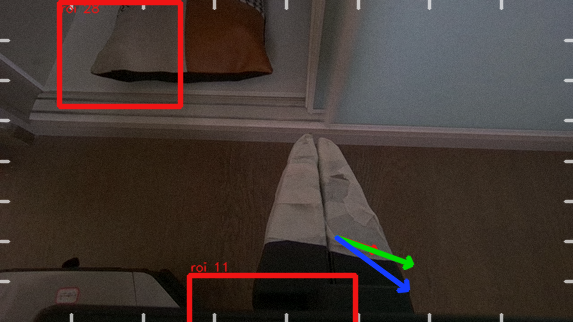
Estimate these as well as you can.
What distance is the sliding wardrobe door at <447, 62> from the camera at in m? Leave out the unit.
0.558
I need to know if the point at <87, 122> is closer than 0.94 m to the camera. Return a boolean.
true
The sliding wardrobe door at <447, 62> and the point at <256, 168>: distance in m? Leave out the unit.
0.497
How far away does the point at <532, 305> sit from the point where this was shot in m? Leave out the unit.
0.672
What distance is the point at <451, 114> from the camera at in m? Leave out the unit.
0.710
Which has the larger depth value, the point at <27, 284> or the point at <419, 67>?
point at <419, 67>
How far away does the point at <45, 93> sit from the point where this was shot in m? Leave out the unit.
0.771
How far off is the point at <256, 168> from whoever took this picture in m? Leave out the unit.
0.771
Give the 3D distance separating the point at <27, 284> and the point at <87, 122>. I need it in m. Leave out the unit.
0.446
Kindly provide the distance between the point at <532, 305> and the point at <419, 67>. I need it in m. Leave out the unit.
0.620
